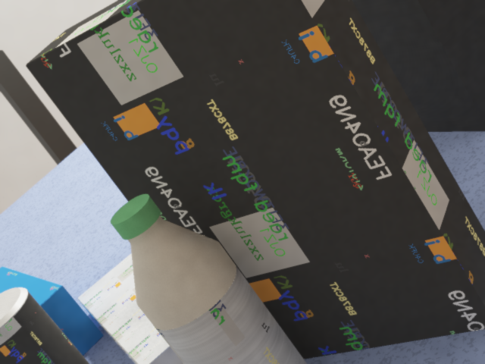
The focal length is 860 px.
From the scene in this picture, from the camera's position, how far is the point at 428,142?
0.54 metres

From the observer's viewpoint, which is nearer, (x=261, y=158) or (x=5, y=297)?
(x=261, y=158)

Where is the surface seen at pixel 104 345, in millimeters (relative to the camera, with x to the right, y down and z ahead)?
(-138, 162, 852)

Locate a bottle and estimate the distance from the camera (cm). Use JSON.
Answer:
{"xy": [198, 293], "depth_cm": 53.6}

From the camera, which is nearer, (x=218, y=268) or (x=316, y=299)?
(x=218, y=268)

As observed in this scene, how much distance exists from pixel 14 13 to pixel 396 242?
3.34m

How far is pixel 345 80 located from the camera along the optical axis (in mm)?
480

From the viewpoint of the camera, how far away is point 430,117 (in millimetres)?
817

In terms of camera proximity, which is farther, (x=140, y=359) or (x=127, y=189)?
(x=140, y=359)

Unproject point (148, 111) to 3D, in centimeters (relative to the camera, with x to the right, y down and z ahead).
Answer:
(-6.1, -4.5, 55.0)

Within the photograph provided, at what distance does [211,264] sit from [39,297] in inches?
14.43

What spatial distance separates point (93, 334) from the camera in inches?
34.03

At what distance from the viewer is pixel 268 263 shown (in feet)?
1.94

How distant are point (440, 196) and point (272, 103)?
121mm

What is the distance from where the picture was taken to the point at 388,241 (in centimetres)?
53.8

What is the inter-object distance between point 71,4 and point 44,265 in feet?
8.97

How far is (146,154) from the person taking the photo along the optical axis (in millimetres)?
573

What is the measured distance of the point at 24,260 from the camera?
1.23m
